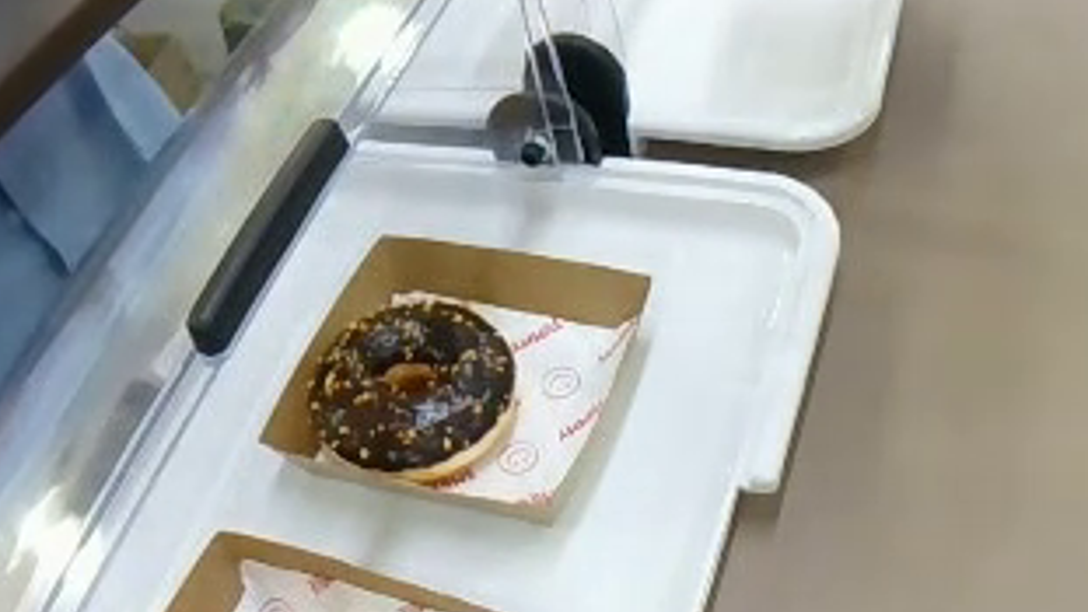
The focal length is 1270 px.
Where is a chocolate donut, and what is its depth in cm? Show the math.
Pixel: (411, 393)
Edges: (313, 391), (512, 391)
Span in the image = 512 - 313 = 199 px
Real span: about 8.9 cm
Distance from the camera = focal length * real span / span in the image = 1270 * 8.9 / 199 = 56.8 cm
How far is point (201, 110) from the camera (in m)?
0.44
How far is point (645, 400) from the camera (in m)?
0.56
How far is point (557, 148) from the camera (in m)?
0.62
